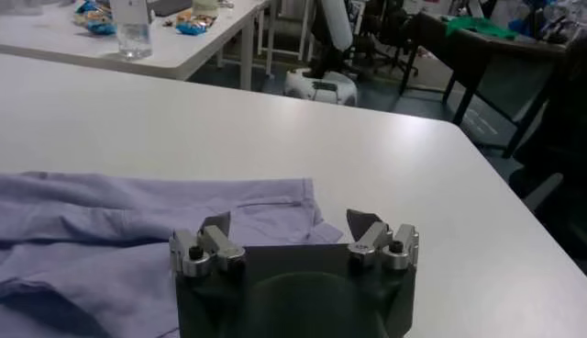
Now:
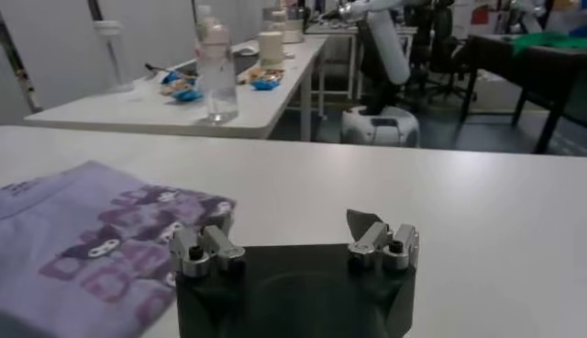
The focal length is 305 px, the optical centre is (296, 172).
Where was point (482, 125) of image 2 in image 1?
[417, 100]
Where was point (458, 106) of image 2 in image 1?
[399, 79]
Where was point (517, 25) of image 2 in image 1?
[464, 8]
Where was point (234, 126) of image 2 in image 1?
[145, 64]
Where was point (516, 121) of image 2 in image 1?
[446, 99]
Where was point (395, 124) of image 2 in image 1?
[335, 89]
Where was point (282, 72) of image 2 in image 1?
[214, 19]
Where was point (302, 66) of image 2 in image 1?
[238, 16]
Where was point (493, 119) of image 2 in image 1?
[427, 95]
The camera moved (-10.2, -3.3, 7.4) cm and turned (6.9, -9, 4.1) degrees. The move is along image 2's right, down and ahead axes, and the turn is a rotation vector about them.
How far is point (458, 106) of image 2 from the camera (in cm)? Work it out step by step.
Match in image 1: (399, 79)
Lens distortion: small
Without the rotation = (399, 79) rotated by (-6.9, 9, -4.1) degrees = (445, 104)
Parallax in x = 445 - 458 = -13 px
Pixels from centre = 445 - 296 = 149 px
Depth = (focal length * move right - pixels from centre * move ahead) / parallax = (305 * (-10.2) - 149 * 7.4) / (-13) = (-3111 - 1102.6) / (-13) = -4213.6 / (-13) = 324.1 cm
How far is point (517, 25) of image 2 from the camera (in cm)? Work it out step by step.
Match in image 1: (464, 8)
Lens distortion: small
Without the rotation = (464, 8) rotated by (-6.9, 9, -4.1) degrees = (508, 26)
Parallax in x = 508 - 517 = -9 px, too small to triangulate
Depth by eye ~ 464.8 cm
